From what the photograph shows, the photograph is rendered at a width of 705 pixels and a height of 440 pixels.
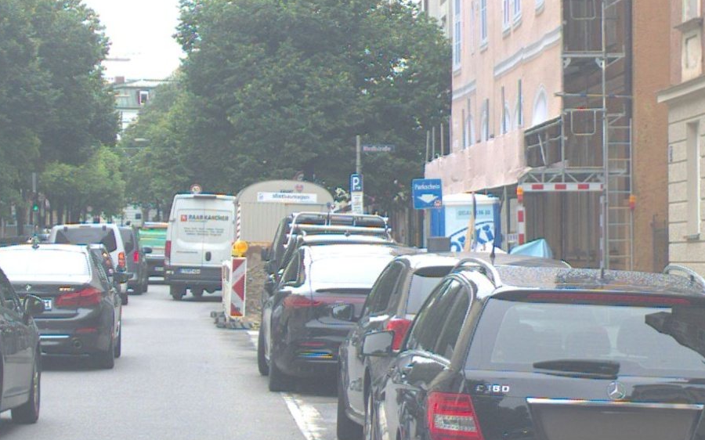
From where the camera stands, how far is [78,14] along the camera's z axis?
197ft

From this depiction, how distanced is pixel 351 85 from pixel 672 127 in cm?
2521

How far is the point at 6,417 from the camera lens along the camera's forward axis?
727 inches

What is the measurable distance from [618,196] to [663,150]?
660 cm

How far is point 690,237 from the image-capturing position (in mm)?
47192

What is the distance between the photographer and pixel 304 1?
73134 millimetres

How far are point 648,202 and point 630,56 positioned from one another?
2591 millimetres

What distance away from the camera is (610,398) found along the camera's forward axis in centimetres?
1152

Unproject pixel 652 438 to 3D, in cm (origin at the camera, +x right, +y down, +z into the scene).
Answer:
(130, 94, 1166)

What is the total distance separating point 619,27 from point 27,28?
1318 cm

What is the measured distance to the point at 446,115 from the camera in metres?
73.5

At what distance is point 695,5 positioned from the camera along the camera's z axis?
144 ft

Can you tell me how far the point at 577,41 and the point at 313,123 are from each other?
78.3 ft

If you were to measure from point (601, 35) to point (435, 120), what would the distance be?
1919 cm

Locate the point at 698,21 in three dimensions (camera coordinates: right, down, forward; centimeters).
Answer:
(560, -320, 4365)

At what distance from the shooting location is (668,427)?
11664mm

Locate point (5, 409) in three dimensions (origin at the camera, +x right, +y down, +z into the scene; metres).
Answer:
(-2.38, 1.29, 18.38)

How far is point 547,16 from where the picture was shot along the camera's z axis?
171 ft
